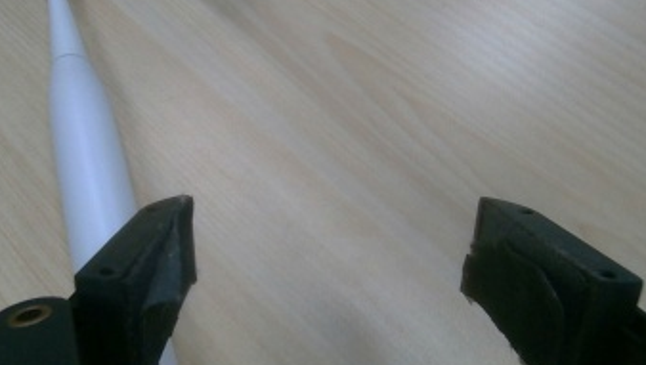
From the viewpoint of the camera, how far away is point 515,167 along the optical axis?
191mm

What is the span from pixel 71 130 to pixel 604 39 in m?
0.264

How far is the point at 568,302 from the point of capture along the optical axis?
7.2 centimetres

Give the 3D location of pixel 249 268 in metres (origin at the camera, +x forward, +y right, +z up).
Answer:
(0.158, -0.029, -0.033)

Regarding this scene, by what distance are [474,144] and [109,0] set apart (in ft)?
0.639

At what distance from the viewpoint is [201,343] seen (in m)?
0.145

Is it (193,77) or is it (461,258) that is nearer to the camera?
(461,258)

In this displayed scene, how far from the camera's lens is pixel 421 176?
18.3 centimetres

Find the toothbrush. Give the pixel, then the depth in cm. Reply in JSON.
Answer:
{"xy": [86, 155], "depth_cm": 15.0}

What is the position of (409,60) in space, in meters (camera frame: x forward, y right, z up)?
(0.211, 0.043, 0.061)

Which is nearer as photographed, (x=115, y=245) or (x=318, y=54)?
(x=115, y=245)

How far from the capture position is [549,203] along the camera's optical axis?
0.185m

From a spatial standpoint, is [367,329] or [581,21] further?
[581,21]

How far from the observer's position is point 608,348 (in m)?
0.070

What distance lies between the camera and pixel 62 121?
156 mm

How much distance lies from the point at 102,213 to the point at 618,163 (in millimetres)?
221

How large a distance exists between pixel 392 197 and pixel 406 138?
0.101 ft

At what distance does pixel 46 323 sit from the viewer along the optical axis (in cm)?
5.7
